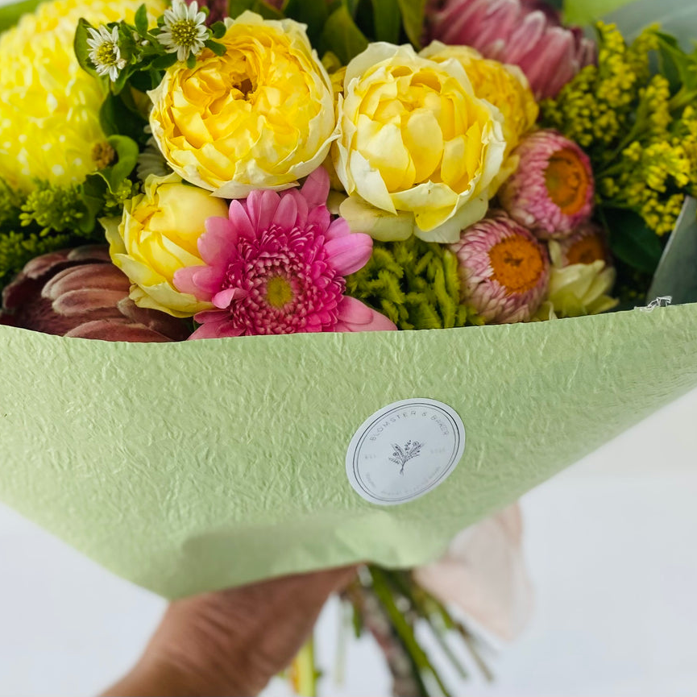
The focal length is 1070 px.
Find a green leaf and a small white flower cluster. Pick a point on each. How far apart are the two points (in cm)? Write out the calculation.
Green leaf: at (670, 16), depth ≈ 57.1 cm
Small white flower cluster: at (169, 36), depth ≈ 42.9 cm
Difference in the image plane ≈ 25.7 cm
Depth difference = 57.1 - 42.9 = 14.2 cm
Total distance = √(difference in the image plane² + depth difference²) = √(25.7² + 14.2²) = 29.4 cm
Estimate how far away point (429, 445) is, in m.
0.461
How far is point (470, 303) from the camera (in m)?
0.451
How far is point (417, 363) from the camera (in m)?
0.418
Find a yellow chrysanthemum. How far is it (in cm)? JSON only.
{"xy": [47, 89], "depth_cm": 47.0}
